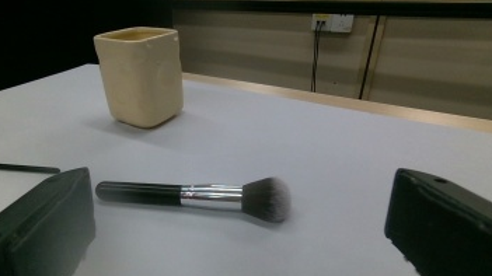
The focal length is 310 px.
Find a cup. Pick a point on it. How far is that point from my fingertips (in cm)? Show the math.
Where the fingertips would meet: at (235, 175), depth ≈ 11.2 cm
Cup: at (136, 49), depth ≈ 33.1 cm
Forward = object depth − fingertip depth = 33.1 − 11.2 = 21.9 cm
Right of the fingertips ≈ -9.0 cm
Down from the fingertips ≈ -12.4 cm
Total distance = √(forward² + right² + down²) = √(21.9² + (-9.0)² + (-12.4)²) = 26.7 cm
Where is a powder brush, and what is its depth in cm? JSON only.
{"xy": [260, 198], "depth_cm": 23.3}
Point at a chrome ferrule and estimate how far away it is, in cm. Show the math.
Position in the image: (216, 196)
Edges: (181, 194), (239, 198)
Apparent span = √((239 − 181)² + (198 − 194)²) = 58 px
Real span ≈ 4.8 cm
Distance from the camera = focal length × real span ÷ apparent span = 310 × 4.8 ÷ 58 = 25.7 cm
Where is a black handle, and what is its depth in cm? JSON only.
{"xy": [114, 191], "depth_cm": 26.2}
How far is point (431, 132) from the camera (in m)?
0.349
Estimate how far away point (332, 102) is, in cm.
48.9
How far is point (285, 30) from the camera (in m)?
1.418
